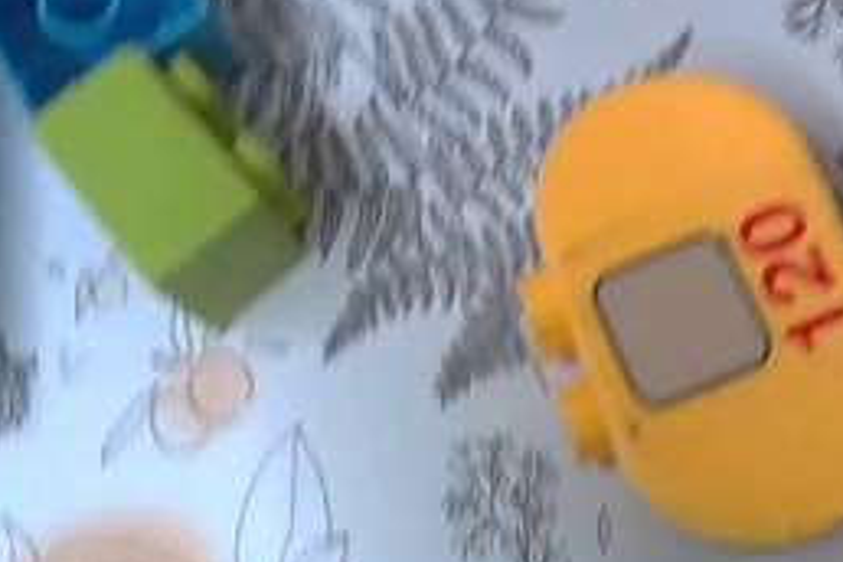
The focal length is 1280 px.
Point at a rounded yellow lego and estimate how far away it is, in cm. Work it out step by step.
Location: (707, 292)
Edges: (615, 93), (794, 541)
Span in pixels = sqrt((794 - 615)^2 + (541 - 93)^2) = 482 px
Real span ≈ 6.2 cm
Distance = focal length * real span / span in pixels = 1280 * 6.2 / 482 = 16.5 cm
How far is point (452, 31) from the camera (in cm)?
21.4
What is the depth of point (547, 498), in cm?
18.8
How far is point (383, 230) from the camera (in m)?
0.20
